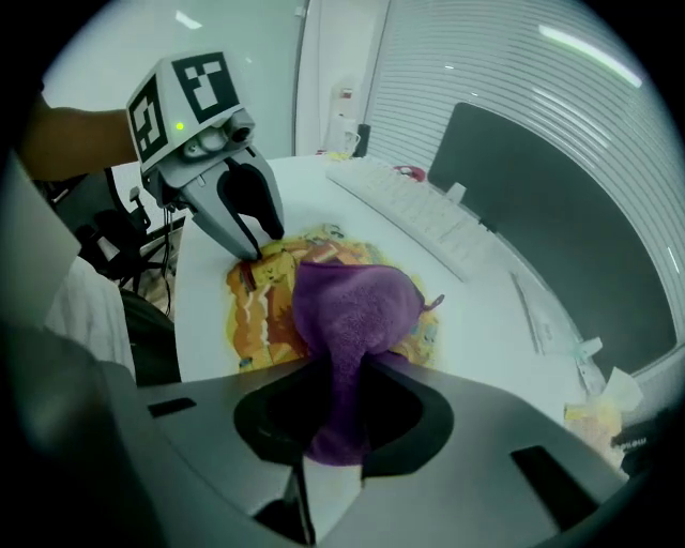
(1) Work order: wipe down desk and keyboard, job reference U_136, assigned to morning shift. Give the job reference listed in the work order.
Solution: U_136
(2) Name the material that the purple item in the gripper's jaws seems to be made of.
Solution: Soft fabric, like towelling
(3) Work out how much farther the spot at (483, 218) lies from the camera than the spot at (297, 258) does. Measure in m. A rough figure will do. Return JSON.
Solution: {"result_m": 0.14}
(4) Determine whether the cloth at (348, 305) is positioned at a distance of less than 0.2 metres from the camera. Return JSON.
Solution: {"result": true}
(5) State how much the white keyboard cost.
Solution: Can't tell from the photo
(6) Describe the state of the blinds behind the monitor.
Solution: The blinds are lowered and look closed.
